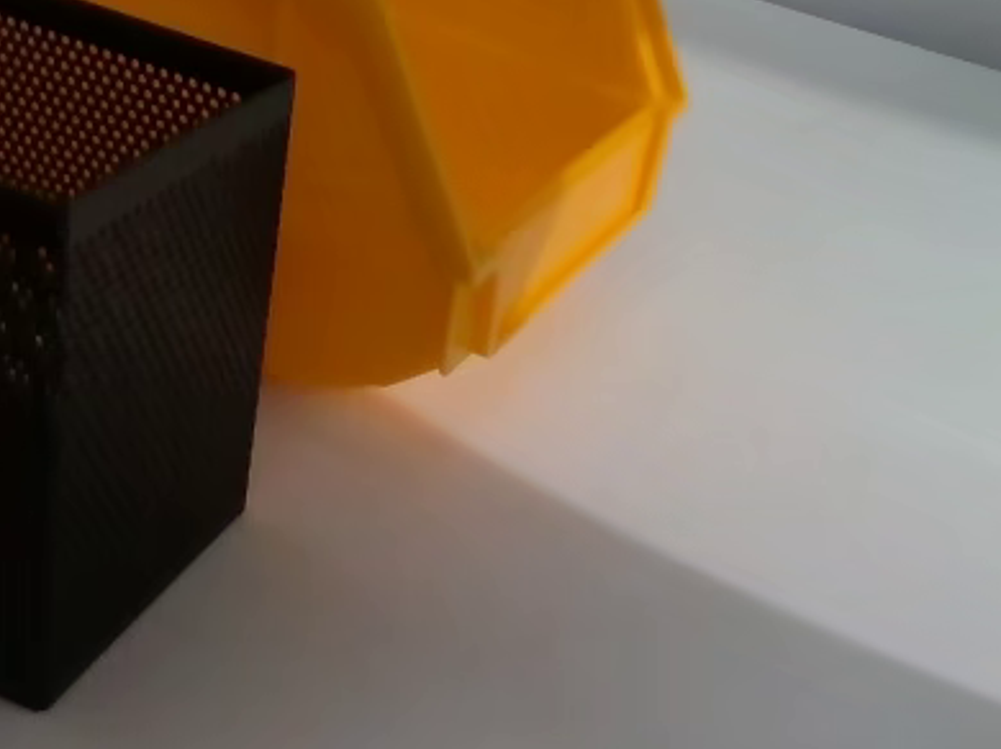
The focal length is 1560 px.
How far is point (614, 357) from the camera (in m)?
0.451
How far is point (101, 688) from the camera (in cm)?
30.4
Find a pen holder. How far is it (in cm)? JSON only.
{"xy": [14, 201], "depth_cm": 25.0}
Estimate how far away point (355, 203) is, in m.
0.361
